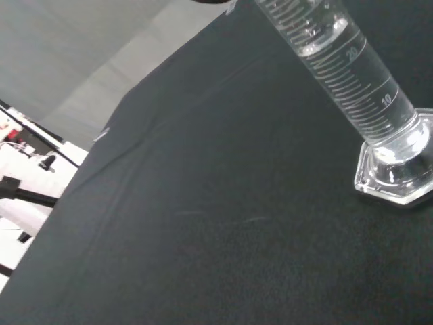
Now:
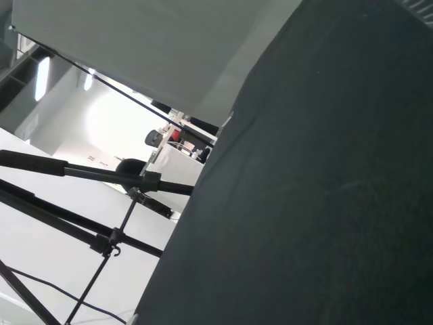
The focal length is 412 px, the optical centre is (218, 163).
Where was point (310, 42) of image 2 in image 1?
[202, 83]
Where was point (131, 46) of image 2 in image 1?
out of view
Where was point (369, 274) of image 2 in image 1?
[278, 292]
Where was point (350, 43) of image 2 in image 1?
[246, 97]
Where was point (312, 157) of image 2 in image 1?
[215, 190]
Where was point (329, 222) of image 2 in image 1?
[238, 248]
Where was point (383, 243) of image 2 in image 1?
[290, 268]
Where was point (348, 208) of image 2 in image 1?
[256, 238]
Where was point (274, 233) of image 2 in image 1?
[177, 254]
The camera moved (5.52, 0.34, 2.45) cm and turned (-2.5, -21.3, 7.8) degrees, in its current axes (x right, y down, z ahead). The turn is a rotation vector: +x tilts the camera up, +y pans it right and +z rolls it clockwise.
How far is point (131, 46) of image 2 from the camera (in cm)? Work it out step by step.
Same point in image 1: out of view, so can't triangulate
Depth by eye ~ 188.0 cm
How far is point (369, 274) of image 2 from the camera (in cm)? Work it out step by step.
Same point in image 1: (278, 292)
Lens distortion: small
Corrected for the turn = (278, 292) rotated by (2.5, 21.3, -7.8) degrees = (469, 268)
Disparity in x = 469 - 369 = 100 px
Pixels from centre = 469 - 218 = 251 px
Depth = (focal length * move right - pixels from centre * move ahead) / disparity = (412 * 5.52 - 251 * 2.45) / 100 = (2274.24 - 614.95) / 100 = 1659.29 / 100 = 16.6 cm
